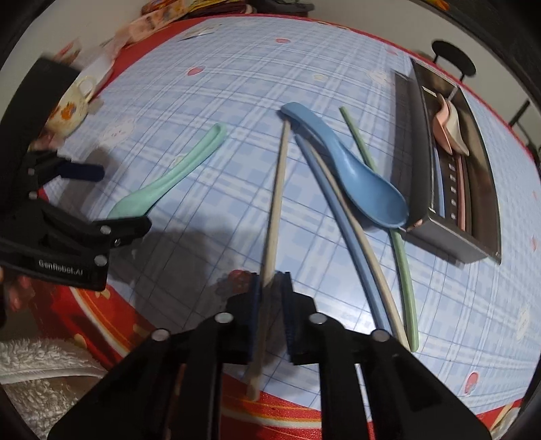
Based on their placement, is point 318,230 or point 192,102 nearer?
point 318,230

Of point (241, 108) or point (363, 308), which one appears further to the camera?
point (241, 108)

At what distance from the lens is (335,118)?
177 millimetres

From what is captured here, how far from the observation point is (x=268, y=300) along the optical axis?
12.7cm

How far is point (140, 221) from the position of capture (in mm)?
131

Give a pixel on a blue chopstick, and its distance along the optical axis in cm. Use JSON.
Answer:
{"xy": [342, 217], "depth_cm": 14.0}

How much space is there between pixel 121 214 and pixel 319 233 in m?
0.16

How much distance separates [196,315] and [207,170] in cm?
11.2

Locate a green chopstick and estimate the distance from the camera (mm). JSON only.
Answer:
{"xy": [402, 264], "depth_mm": 125}

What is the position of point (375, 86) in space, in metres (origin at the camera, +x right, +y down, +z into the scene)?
(0.137, -0.180, 0.199)

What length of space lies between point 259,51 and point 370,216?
0.29m

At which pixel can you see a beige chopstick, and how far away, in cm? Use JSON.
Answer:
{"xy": [276, 203], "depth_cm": 14.7}

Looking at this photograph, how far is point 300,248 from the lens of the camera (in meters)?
0.14

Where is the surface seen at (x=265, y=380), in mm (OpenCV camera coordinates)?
(-3, 102, 109)

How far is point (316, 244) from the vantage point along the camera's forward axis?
0.14 metres

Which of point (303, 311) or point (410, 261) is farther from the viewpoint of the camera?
point (410, 261)

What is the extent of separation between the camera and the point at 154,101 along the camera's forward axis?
8.13 inches

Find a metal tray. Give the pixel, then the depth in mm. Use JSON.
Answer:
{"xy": [416, 142], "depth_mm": 152}

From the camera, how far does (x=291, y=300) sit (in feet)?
0.30

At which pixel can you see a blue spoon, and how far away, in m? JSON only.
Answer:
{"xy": [352, 169], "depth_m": 0.141}

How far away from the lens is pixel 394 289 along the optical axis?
4.88 inches

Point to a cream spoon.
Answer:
(456,132)

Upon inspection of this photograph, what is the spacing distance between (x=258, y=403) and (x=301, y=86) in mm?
297
